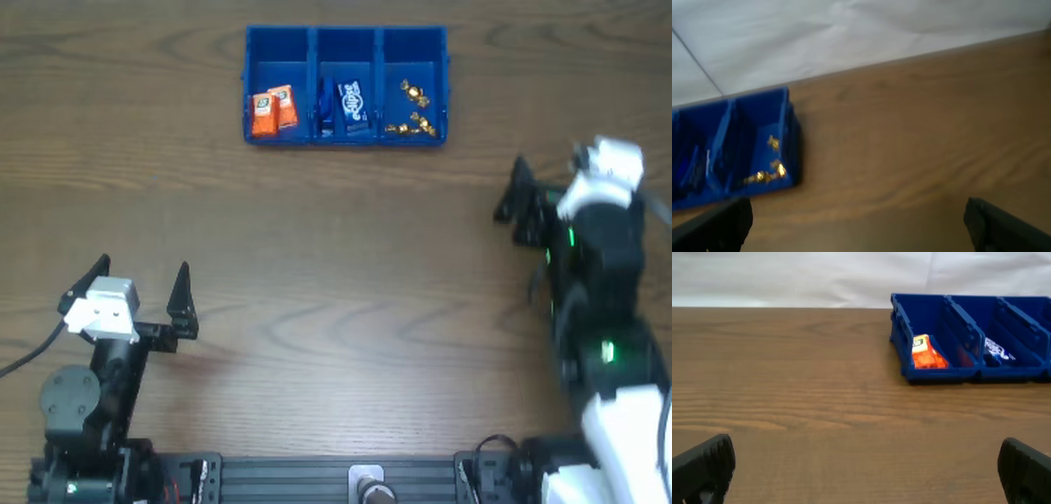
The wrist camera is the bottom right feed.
### How far should I advance the hand so its fingertips are level with the tray @ <951, 375>?
Around 256 millimeters to go.

### How big is the sideways gap from the hand to the tray @ <951, 375>, and which way?
107 millimeters to the right.

